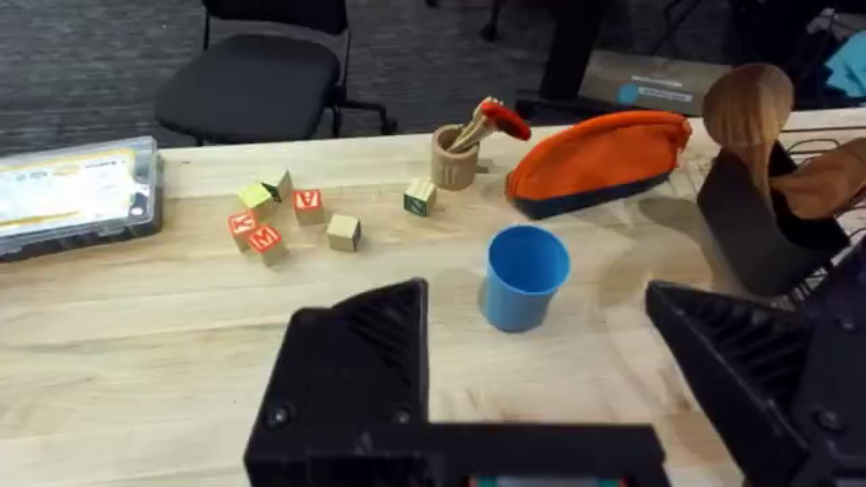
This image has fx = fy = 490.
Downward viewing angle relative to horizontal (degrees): 55
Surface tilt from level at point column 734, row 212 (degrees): 85
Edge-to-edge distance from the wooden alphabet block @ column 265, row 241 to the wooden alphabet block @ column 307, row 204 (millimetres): 34
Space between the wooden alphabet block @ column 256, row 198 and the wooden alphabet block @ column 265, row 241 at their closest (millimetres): 29
